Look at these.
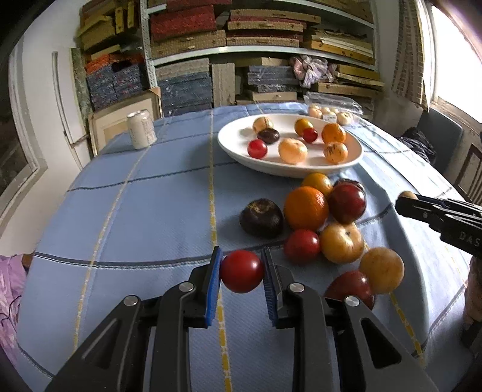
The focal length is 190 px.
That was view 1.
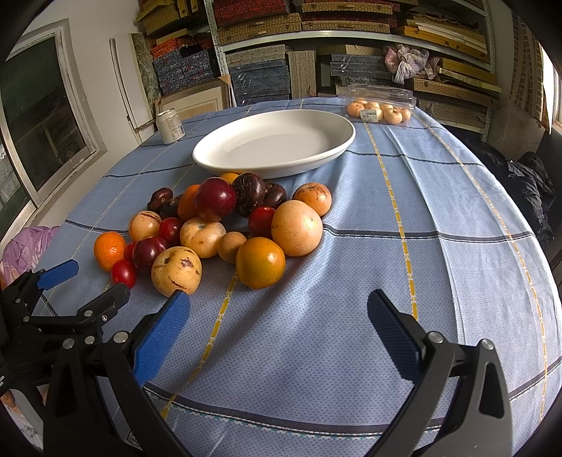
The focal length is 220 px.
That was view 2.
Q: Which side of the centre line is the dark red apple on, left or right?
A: Left
